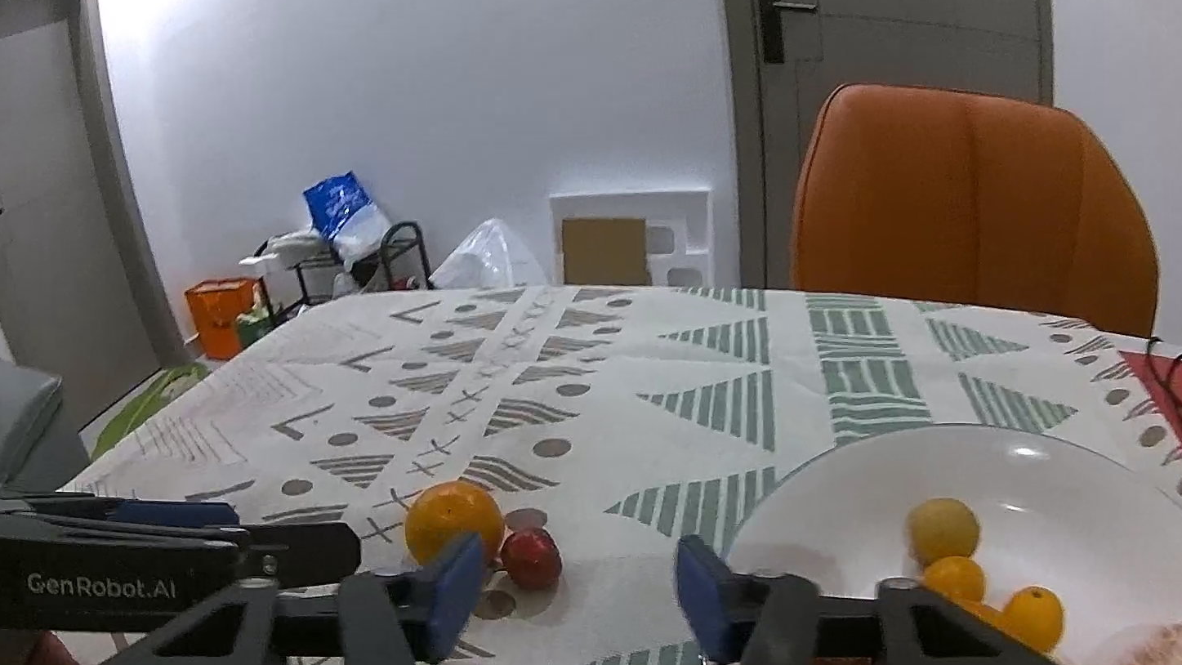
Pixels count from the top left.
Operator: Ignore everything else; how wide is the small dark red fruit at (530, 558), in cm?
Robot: approximately 2.2 centimeters
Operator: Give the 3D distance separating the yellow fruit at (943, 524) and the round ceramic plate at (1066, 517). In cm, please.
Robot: approximately 6.3 centimeters
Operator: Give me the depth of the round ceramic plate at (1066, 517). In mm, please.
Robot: approximately 185 millimeters
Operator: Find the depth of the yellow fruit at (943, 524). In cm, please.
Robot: approximately 19.3 centimeters
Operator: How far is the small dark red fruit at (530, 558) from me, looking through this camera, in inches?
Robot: approximately 8.9 inches
